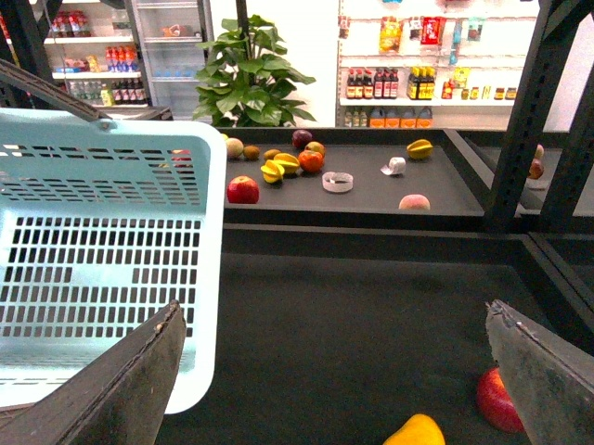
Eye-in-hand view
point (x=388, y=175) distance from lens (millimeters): 1220
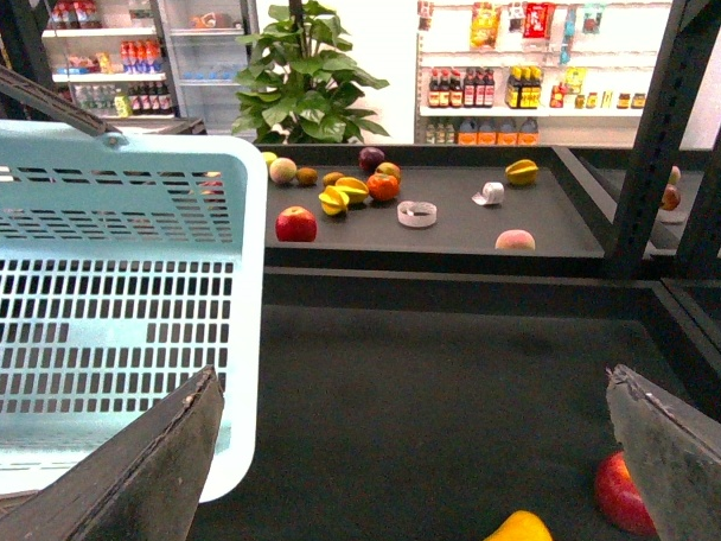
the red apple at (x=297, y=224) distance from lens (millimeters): 1025
